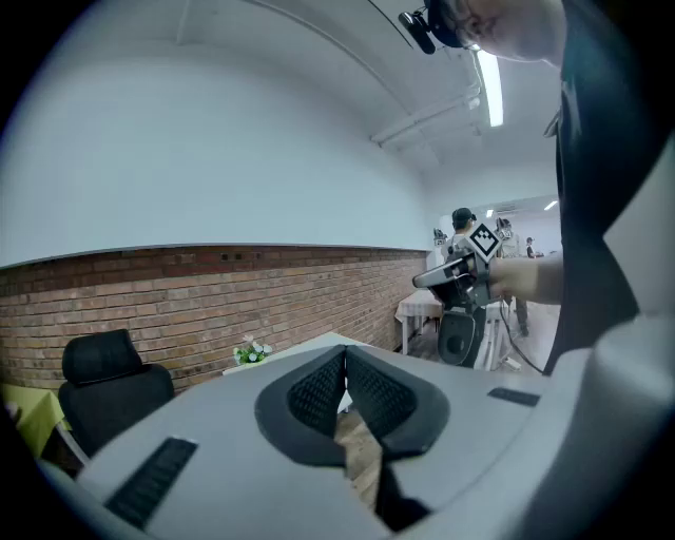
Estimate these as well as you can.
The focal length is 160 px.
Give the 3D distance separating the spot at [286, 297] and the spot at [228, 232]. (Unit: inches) about 21.1 inches
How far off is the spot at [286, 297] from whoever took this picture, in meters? about 1.014 meters
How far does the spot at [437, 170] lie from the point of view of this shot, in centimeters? about 261.5 centimeters
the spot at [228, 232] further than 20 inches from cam yes
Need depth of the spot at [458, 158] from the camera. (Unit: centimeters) about 231.9 centimeters
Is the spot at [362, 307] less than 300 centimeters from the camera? yes
